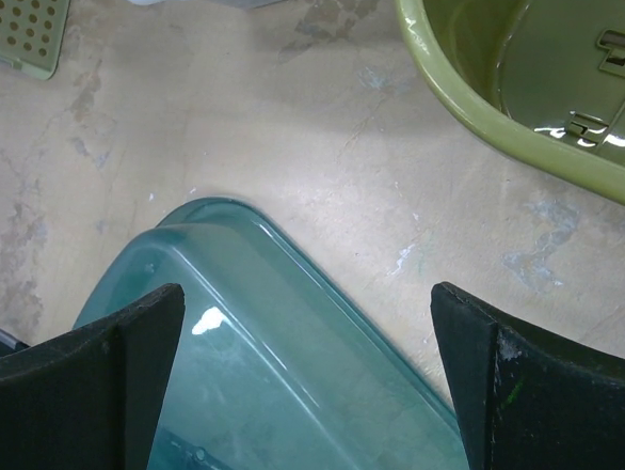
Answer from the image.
Find how much deeper the surface at (x=75, y=35) is than the surface at (x=421, y=98) in this image. (in m)
0.167
How far back from the lens is the container @ (x=283, y=390), in m?
0.263
Looking at this photo, is the surface at (x=542, y=435) farther from the camera than the surface at (x=159, y=406)?
no
Which is closer: the surface at (x=146, y=395), the surface at (x=549, y=390)?
surface at (x=549, y=390)
Depth of the surface at (x=481, y=435) from the viewer, in m?
0.106
how far apart the container @ (x=283, y=390) and the surface at (x=146, y=395)
(in m)
0.160
what is distance between the surface at (x=481, y=435) and the surface at (x=542, y=435)
(in m)
0.031
